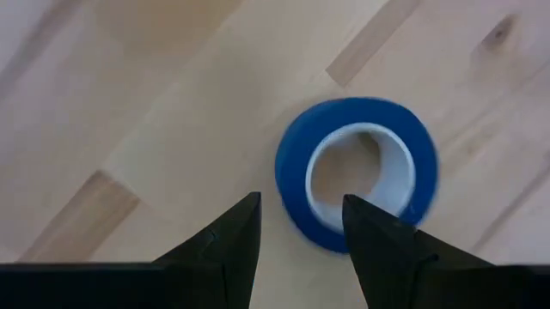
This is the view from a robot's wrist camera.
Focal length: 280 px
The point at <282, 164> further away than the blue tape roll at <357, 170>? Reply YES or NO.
NO
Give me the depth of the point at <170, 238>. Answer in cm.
14.0
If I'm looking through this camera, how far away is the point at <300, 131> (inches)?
4.5
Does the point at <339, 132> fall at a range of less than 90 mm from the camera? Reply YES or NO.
NO
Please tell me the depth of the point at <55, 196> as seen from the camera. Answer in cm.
13.4
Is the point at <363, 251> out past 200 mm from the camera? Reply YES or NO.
NO
